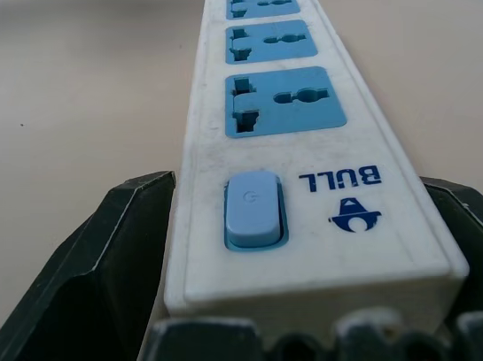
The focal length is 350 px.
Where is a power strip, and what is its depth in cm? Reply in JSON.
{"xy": [307, 223], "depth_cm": 7.0}
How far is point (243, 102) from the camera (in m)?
0.10
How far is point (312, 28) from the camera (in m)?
0.14
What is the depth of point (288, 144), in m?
0.09
